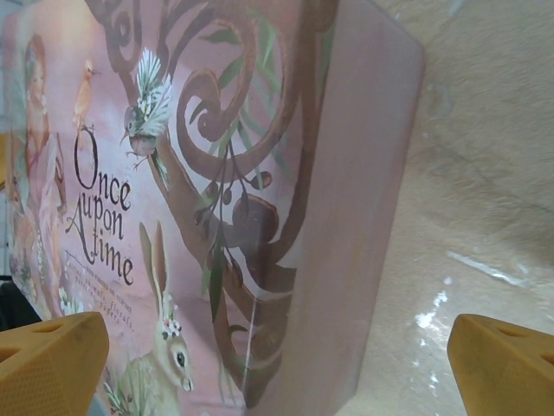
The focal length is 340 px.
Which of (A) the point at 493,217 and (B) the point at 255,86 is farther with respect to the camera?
(A) the point at 493,217

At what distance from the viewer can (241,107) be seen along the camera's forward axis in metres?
0.082

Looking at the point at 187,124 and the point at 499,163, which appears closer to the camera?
the point at 187,124

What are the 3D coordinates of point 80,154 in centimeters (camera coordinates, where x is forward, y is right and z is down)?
(14.8, -8.5, -2.2)

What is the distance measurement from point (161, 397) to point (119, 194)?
0.242 feet

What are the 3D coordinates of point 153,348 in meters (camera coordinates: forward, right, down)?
(0.119, -0.043, 0.050)

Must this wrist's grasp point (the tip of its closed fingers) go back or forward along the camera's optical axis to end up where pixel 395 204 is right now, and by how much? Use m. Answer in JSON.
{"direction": "forward", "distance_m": 0.050}

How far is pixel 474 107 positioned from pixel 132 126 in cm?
12.2

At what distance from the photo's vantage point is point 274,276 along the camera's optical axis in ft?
0.279

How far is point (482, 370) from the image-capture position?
3.17 inches

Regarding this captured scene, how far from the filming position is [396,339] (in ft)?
0.492

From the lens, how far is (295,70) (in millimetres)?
73

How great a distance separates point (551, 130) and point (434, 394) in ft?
0.362

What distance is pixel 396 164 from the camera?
13.3 centimetres

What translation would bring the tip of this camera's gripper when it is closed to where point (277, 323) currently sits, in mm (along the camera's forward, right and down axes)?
(-2, 0, -2)

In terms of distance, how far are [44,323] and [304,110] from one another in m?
0.082

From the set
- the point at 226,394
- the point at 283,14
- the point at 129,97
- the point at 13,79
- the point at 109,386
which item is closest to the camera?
the point at 283,14

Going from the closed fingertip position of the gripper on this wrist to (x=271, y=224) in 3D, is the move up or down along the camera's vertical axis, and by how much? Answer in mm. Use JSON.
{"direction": "up", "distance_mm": 29}

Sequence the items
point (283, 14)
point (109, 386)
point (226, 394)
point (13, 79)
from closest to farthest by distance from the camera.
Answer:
point (283, 14), point (226, 394), point (109, 386), point (13, 79)

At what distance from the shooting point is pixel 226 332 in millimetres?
92

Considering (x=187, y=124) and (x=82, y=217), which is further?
(x=82, y=217)

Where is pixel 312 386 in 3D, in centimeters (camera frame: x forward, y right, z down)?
(12.3, 1.4, 6.6)

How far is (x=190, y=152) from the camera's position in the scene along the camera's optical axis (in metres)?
0.096

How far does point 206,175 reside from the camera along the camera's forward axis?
0.092 m

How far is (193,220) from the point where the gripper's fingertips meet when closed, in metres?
0.038

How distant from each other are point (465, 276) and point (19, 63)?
0.253m

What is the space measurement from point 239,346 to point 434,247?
0.090 metres
